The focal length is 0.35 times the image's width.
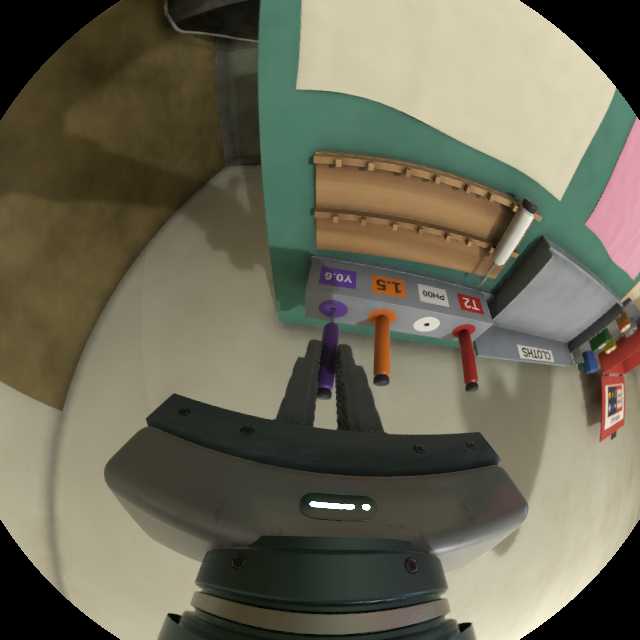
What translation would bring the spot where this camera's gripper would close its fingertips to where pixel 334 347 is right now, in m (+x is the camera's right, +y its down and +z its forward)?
(0.005, -0.007, -0.004)

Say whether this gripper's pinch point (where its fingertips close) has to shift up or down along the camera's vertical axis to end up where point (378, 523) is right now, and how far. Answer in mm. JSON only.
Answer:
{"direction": "down", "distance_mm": 16}

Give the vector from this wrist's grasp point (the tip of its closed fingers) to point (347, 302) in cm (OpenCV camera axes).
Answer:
(1.9, -4.8, 1.2)

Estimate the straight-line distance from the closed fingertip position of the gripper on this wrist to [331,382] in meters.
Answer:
0.030

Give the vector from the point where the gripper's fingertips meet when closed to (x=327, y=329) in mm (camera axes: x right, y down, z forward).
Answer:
(-1, -22, 5)

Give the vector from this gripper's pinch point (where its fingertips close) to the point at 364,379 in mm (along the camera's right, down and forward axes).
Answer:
(20, 6, -68)

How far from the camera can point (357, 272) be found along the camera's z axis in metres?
0.228

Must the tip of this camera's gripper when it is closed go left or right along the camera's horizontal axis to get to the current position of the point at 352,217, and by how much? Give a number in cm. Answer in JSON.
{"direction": "right", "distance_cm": 2.0}

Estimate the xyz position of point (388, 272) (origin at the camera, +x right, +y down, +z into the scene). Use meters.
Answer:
(0.073, -0.051, 0.232)

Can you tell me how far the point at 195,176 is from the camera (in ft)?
1.951

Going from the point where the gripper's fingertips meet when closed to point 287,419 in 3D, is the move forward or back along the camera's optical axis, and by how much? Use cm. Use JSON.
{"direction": "back", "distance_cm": 11.6}

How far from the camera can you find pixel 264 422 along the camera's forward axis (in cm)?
7.1

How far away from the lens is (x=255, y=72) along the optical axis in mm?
456

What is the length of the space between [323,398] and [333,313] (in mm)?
85

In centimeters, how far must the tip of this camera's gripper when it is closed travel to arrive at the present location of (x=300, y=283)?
11.1

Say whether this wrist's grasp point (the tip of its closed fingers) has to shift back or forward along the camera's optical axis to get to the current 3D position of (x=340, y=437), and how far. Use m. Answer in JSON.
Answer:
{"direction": "back", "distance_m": 0.137}

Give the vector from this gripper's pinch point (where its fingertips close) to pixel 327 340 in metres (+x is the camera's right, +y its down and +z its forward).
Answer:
(-0.001, -0.013, -0.002)

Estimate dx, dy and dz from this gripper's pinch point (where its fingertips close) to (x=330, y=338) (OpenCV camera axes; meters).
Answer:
(0.002, -0.014, -0.001)
